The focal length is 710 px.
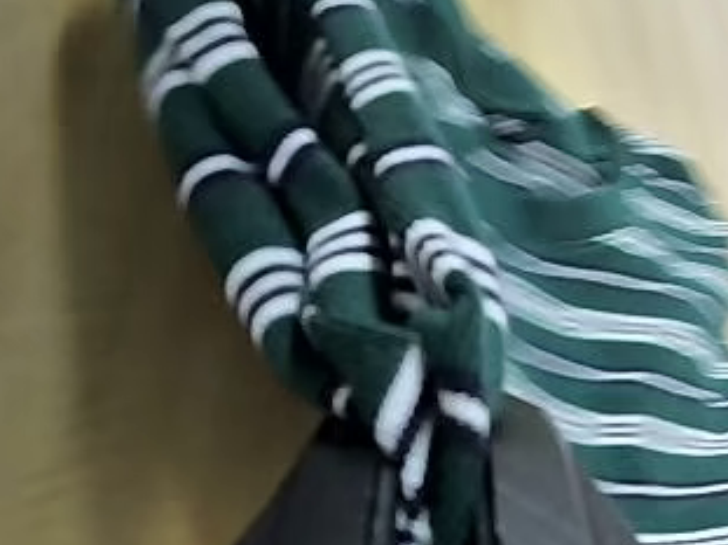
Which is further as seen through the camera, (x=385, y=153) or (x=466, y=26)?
(x=466, y=26)

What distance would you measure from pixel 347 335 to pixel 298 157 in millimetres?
37

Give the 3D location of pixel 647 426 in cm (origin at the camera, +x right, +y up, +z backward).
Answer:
(8.4, -4.6, -20.8)

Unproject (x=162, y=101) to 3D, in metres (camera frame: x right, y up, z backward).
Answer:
(-0.033, 0.027, -0.119)

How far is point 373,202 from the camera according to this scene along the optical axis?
9.9 centimetres

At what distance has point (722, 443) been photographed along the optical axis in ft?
0.723

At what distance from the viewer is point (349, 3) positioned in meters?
0.125

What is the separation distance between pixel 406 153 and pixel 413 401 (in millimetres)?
41

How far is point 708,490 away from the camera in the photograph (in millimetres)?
207

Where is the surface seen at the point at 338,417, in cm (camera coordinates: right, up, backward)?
(-0.3, -1.6, -7.6)

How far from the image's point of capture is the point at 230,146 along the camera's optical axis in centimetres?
11.1

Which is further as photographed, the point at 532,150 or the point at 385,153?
the point at 532,150

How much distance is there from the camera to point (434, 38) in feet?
0.782

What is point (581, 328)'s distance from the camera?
0.213 metres

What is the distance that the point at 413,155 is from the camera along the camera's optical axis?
10.0 cm

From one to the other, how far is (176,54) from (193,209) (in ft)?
0.100

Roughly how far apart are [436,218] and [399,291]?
0.011m

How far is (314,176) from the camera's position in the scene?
0.334 feet

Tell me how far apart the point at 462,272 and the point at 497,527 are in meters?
0.031
